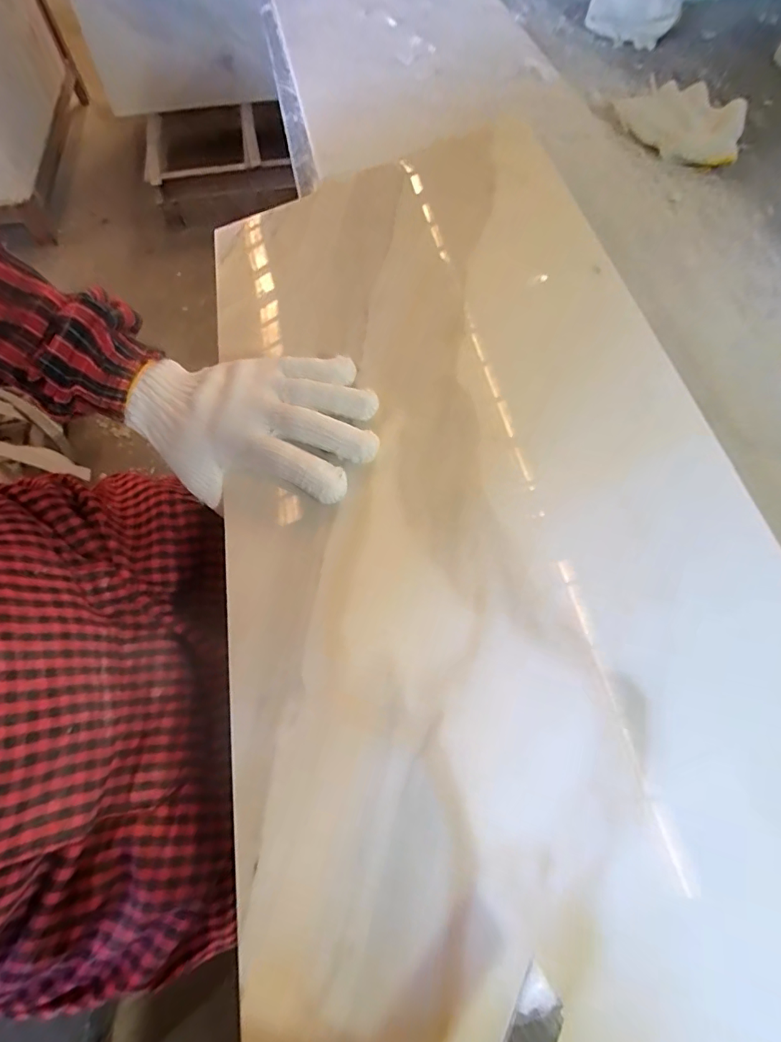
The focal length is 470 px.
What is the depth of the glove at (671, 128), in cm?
46.4
